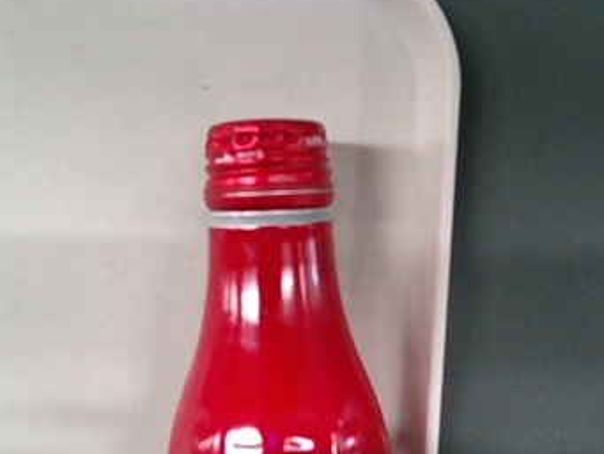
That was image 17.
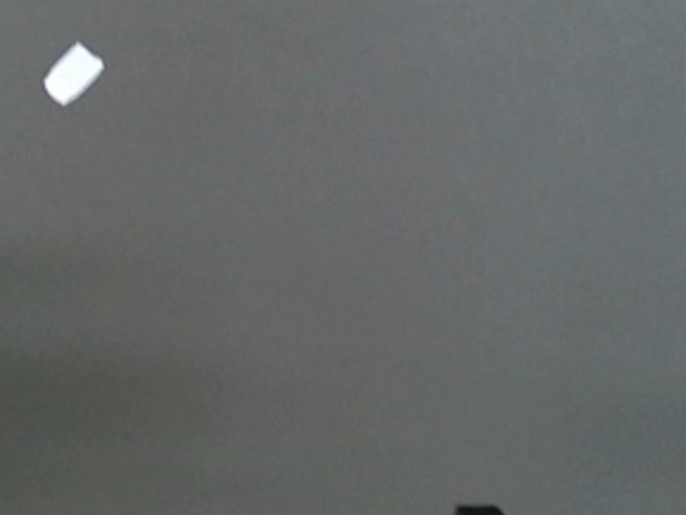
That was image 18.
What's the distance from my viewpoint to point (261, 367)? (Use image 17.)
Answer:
about 0.146 m
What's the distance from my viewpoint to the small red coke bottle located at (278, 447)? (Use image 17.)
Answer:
about 0.142 m
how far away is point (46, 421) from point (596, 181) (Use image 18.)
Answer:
about 0.324 m
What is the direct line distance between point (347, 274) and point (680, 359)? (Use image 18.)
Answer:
about 0.188 m
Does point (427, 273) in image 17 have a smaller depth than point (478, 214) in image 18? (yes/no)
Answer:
yes
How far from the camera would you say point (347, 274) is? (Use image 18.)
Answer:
about 0.493 m
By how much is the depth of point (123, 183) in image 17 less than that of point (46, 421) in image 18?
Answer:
0.311 m
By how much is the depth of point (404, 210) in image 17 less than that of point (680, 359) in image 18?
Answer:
0.342 m
